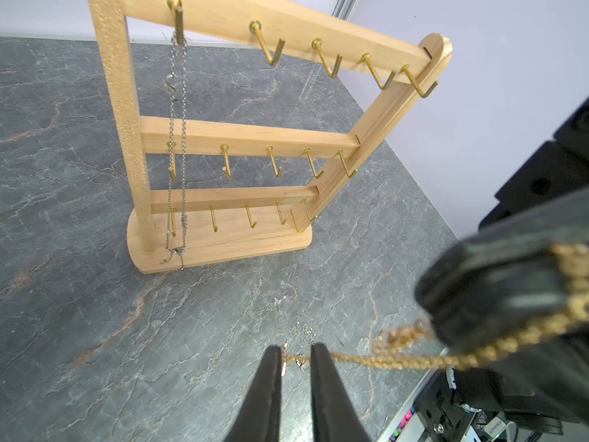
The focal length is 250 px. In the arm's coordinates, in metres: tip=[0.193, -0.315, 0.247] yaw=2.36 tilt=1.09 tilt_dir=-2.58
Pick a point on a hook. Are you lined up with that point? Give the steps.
Hook: at (255, 26)
Going straight down, the gripper lands at: (291, 358)
Error right in the image: about -0.036 m
Error up in the image: about 0.144 m
Image right, in the arm's axes = (cos(yaw), sin(yaw)) = (cos(2.36), sin(2.36)) = (-0.710, 0.704)
Image up, in the arm's axes = (-sin(yaw), cos(yaw)) = (-0.704, -0.710)
Move = error right * image right + error up * image up = -0.036 * (-0.710, 0.704) + 0.144 * (-0.704, -0.710) = (-0.076, -0.128) m
Target = tip + move = (0.193, -0.315) + (-0.076, -0.128) = (0.117, -0.443) m
Length of the move = sqrt((-0.076)^2 + (-0.128)^2) = 0.149 m
Lined up (within 0.02 m)? 0.149 >= 0.02, so no
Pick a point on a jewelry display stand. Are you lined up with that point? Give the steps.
Jewelry display stand: at (237, 224)
Going straight down, the gripper lands at: (291, 358)
Error right in the image: about 0.006 m (as if seen from straight overhead; perspective puts the point's pixel left of the landing spot)
Error up in the image: about 0.178 m
Image right, in the arm's axes = (cos(yaw), sin(yaw)) = (cos(2.36), sin(2.36)) = (-0.710, 0.704)
Image up, in the arm's axes = (-sin(yaw), cos(yaw)) = (-0.704, -0.710)
Move = error right * image right + error up * image up = 0.006 * (-0.710, 0.704) + 0.178 * (-0.704, -0.710) = (-0.130, -0.122) m
Target = tip + move = (0.193, -0.315) + (-0.130, -0.122) = (0.063, -0.437) m
Length of the move = sqrt((-0.130)^2 + (-0.122)^2) = 0.178 m
Lined up (within 0.02 m)? 0.178 >= 0.02, so no
